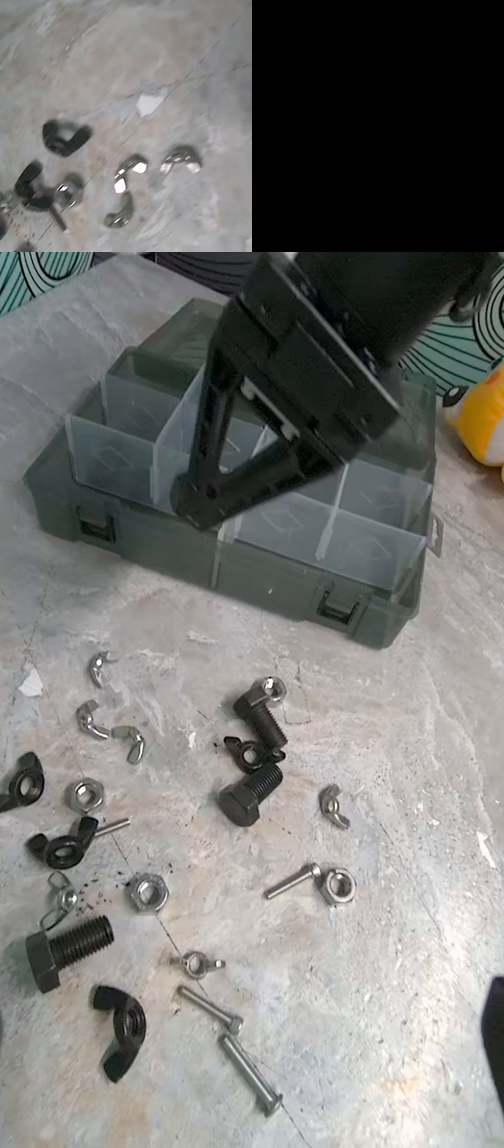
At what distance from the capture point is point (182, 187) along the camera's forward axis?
214 millimetres

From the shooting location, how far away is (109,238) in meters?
0.23

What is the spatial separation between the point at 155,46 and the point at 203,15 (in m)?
0.04

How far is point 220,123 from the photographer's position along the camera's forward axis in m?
0.21

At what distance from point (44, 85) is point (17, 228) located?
108 mm

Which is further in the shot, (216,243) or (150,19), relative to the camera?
(150,19)

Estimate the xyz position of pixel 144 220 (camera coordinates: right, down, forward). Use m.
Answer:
(0.014, 0.064, 0.220)

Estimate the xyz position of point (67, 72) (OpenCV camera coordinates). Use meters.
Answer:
(-0.043, -0.037, 0.255)

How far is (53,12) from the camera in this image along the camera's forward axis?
265 mm

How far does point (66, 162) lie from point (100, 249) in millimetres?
67

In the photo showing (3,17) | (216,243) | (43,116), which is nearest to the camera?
(216,243)

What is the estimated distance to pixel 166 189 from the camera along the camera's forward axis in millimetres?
218

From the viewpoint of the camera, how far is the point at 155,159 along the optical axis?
22.3cm

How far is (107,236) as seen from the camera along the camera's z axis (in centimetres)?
22.8

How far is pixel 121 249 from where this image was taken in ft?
0.73

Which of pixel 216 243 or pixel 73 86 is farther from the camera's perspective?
pixel 73 86

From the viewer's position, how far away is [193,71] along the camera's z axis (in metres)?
0.22

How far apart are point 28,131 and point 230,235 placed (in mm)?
171

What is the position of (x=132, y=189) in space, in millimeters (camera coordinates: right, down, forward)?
(6, 44, 226)

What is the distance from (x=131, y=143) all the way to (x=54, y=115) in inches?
2.63

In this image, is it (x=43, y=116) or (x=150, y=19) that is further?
(x=43, y=116)

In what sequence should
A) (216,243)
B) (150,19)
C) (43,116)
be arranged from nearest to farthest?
(216,243) < (150,19) < (43,116)

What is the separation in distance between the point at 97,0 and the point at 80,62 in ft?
0.15
